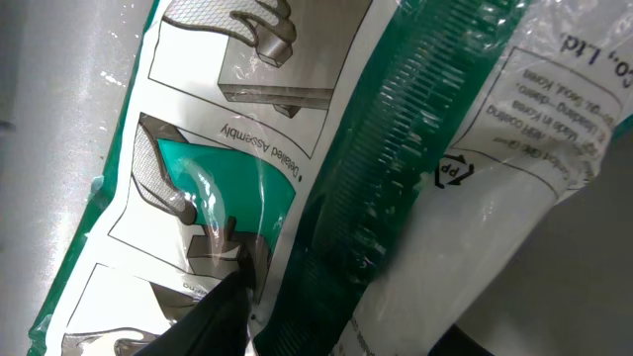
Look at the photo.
Prompt: Does the spot at column 494, row 217 fall at a range of less than 7 inches from the camera? True or false?
Response: true

Prompt: which is deeper the spot at column 512, row 194 or the spot at column 503, row 331
Answer in a sentence.
Response: Between the spot at column 512, row 194 and the spot at column 503, row 331, the object deeper in the scene is the spot at column 503, row 331.

Prompt: What's nearer the camera in this picture, the spot at column 511, row 219 or the spot at column 602, row 304? Answer in a sentence.
Response: Of the spot at column 511, row 219 and the spot at column 602, row 304, nearest the camera position is the spot at column 511, row 219.

Prompt: the spot at column 219, row 318 further than 5.1 inches from cam
True or false?
Response: false

Prompt: 1.8 inches: is the spot at column 262, row 320 farther than that from the camera? True or false?
Response: true

Prompt: need distance the spot at column 219, row 318 to the spot at column 512, row 194
Round it. Answer in a sentence.
Response: The distance separating the spot at column 219, row 318 and the spot at column 512, row 194 is roughly 3 inches.

